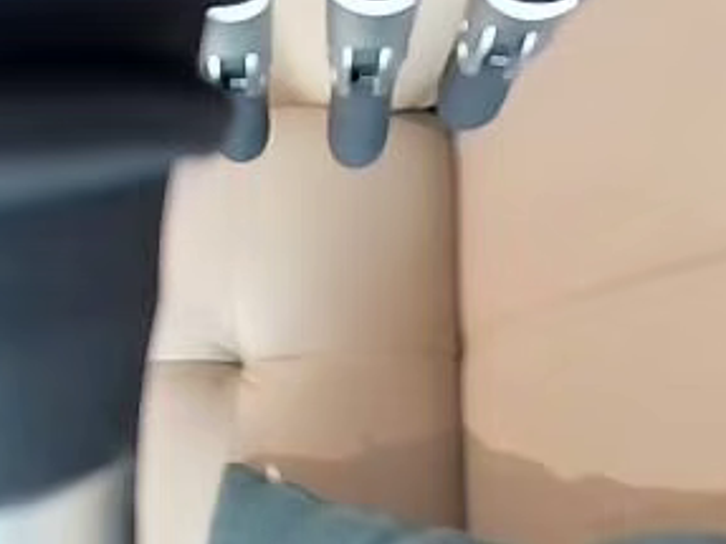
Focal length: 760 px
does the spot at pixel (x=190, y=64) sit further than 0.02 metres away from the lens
Yes
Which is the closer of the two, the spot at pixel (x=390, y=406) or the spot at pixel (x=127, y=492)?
The spot at pixel (x=127, y=492)
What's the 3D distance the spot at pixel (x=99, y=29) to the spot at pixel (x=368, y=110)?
0.119 metres
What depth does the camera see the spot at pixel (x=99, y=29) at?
0.056 metres
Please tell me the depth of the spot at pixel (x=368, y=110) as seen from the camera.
0.172 metres
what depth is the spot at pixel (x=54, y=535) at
0.061 metres
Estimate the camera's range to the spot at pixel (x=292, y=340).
0.582 metres
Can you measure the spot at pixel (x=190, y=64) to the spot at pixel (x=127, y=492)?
0.041 metres
